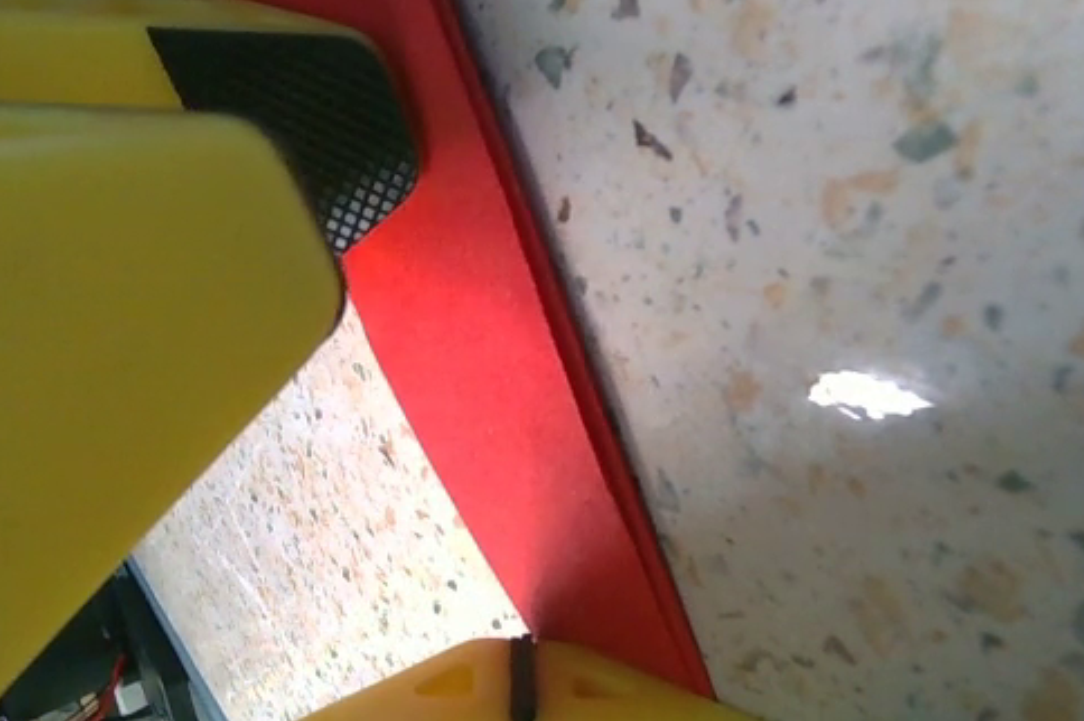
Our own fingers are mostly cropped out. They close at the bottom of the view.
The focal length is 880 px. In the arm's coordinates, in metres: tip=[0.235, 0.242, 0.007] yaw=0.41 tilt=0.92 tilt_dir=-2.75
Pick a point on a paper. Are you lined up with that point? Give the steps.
Paper: pixel (469, 310)
Spot straight below the gripper: (567, 665)
Offset right in the picture ≈ -0.012 m
Offset up in the picture ≈ 0.039 m
Picture right, in the arm's axes = (cos(yaw), sin(yaw)) = (cos(0.41), sin(0.41)) = (0.917, 0.399)
Picture up, in the arm's axes = (-sin(yaw), cos(yaw)) = (-0.399, 0.917)
Move = offset right × picture right + offset up × picture up = -0.012 × (0.917, 0.399) + 0.039 × (-0.399, 0.917) = (-0.027, 0.031) m
New position = tip + move = (0.235, 0.242) + (-0.027, 0.031) = (0.208, 0.273) m
Length of the move = √((-0.027)² + 0.031²) = 0.041 m
Lined up (within 0.02 m)? 0.041 ≥ 0.02, so no
